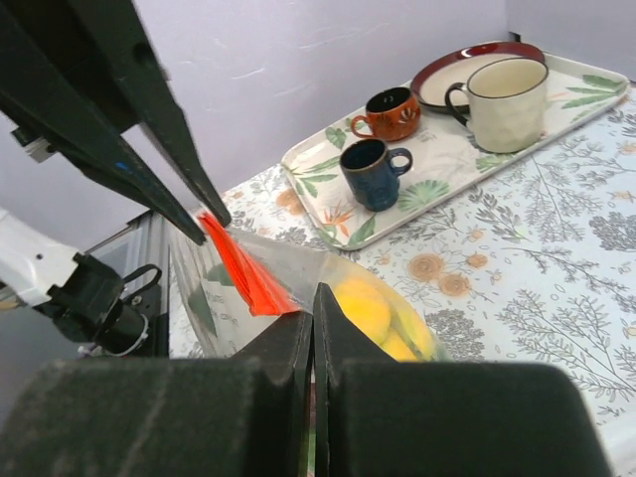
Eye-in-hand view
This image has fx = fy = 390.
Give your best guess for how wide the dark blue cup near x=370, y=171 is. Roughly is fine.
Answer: 83 mm.
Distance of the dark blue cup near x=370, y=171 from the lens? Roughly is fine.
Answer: 468 mm.
